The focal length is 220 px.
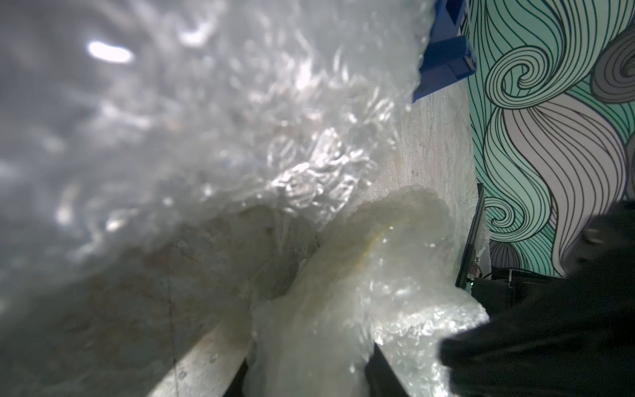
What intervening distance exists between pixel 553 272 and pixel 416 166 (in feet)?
2.223

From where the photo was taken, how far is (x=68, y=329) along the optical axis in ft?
0.230

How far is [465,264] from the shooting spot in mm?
432

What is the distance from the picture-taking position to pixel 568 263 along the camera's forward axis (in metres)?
0.577

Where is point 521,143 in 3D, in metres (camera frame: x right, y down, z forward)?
(0.487, -0.127, 0.517)

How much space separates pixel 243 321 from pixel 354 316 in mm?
63

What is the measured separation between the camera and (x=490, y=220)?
25.03 inches

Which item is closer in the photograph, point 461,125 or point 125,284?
point 125,284

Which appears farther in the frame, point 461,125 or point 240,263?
point 461,125

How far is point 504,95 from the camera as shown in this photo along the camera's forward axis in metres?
0.497

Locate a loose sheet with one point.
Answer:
(240, 137)

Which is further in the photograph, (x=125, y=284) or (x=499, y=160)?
(x=499, y=160)

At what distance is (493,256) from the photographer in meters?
0.685

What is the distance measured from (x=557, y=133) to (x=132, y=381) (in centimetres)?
73.9

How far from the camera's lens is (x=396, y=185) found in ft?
0.741

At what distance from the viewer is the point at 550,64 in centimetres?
43.9

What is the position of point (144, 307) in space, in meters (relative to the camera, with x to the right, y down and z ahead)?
(-0.064, 0.037, 0.083)

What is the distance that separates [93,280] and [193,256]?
31 mm
